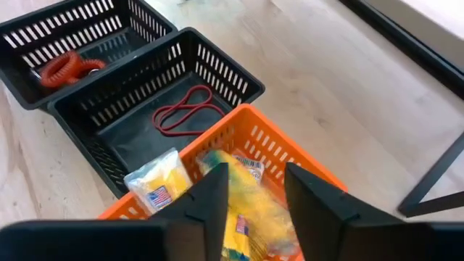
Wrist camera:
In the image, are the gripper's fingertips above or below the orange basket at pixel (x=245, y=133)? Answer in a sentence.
The gripper's fingertips appear below the orange basket at pixel (x=245, y=133) in the image.
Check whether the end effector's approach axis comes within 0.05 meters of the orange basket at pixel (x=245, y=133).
yep
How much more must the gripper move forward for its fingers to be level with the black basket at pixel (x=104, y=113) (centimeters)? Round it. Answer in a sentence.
Counting only the direction the gripper points, the black basket at pixel (x=104, y=113) is ahead of the jaw tips by 13 centimeters.
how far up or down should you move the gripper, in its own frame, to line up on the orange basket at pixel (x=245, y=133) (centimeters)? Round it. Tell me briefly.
Go 2 centimeters down.
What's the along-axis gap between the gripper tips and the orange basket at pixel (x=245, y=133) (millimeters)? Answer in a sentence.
The forward offset of the orange basket at pixel (x=245, y=133) from the gripper's fingertips along the gripper's axis is 110 millimeters.
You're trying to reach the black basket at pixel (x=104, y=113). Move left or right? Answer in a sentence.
For alignment with the black basket at pixel (x=104, y=113), the direction of travel is left.
